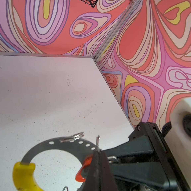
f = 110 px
* **sensor-to-red-tagged key at (82, 171) distance (centimetres):** 11
* **dist pixel (125, 13) to the red-tagged key at (82, 171) (centimetres):** 85
* **dist pixel (59, 73) to pixel (25, 7) (centimetres):** 29
* **viewer distance to pixel (183, 82) (centimetres):** 57
* **pixel (100, 176) camera range (centimetres):** 7
* **pixel (125, 13) rearward offset from pixel (25, 7) (centimetres):** 26
* **nearest pick (pixel (93, 56), pixel (59, 73)):** pixel (59, 73)
* **est. distance pixel (93, 56) to pixel (100, 176) (centimetres):** 96
